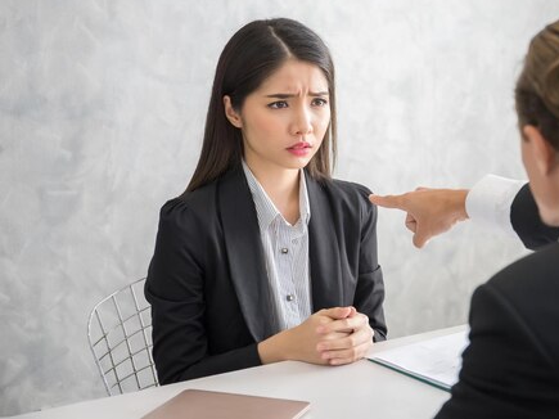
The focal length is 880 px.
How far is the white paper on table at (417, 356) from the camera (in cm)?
173.8
